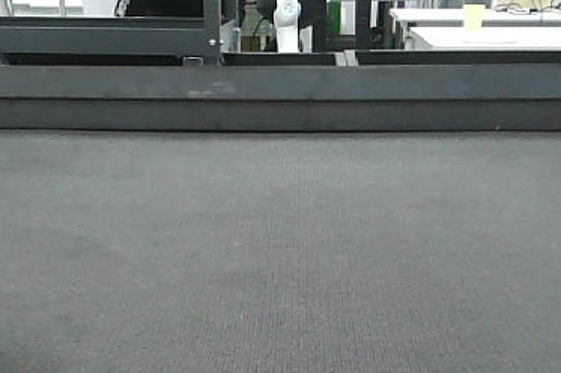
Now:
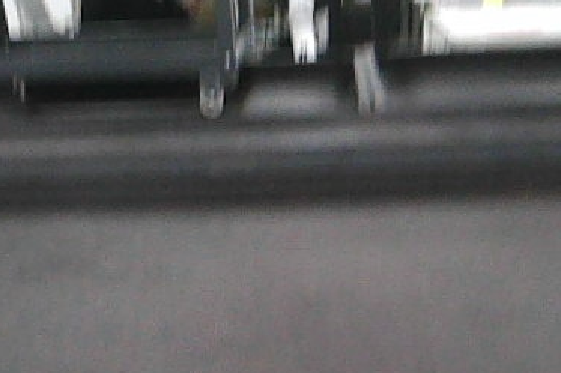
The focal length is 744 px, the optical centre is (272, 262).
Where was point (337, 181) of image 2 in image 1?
[313, 113]
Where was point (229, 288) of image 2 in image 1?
[201, 181]
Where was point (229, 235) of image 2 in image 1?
[204, 150]
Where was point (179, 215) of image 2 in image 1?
[156, 137]
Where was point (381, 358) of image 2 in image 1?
[346, 227]
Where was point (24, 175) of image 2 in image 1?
[4, 93]
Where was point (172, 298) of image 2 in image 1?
[143, 187]
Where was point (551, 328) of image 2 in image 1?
[512, 213]
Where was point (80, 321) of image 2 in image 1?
[50, 199]
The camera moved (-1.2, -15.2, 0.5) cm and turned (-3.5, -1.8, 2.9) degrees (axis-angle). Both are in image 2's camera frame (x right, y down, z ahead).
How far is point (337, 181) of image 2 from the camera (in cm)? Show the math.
Match in image 1: (313, 113)
Lens distortion: small
With the camera's turn undone = (313, 113) rotated by (3.5, 1.8, -2.9) degrees = (328, 62)
Shift in y = 62 - 181 = -119 px
Pixels from centre = 62 - 262 = -200 px
Depth = (focal length * move down - pixels from centre * move ahead) / shift = (744 * (-15.2) - (-200) * 0.5) / (-119) = (-11308.8 - (-100)) / (-119) = -11208.8 / (-119) = 94.2 cm
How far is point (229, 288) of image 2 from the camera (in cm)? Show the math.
Match in image 1: (201, 181)
Lens distortion: small
With the camera's turn undone = (201, 181) rotated by (3.5, 1.8, -2.9) degrees = (219, 138)
Shift in y = 138 - 288 = -150 px
Pixels from centre = 138 - 262 = -124 px
Depth = (focal length * move down - pixels from centre * move ahead) / shift = (744 * (-15.2) - (-124) * 0.5) / (-150) = (-11308.8 - (-62)) / (-150) = -11246.8 / (-150) = 75.0 cm
